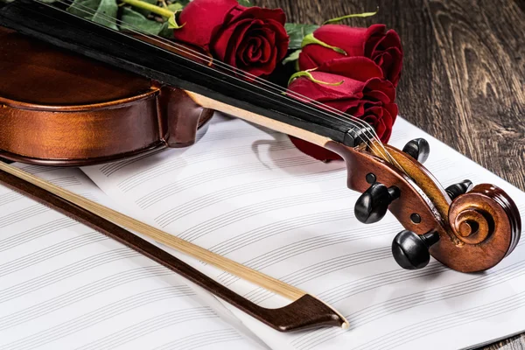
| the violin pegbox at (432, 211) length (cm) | 11.5 |
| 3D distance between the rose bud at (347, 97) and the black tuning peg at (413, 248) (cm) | 12.3 |
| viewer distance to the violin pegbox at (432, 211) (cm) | 62.3 |
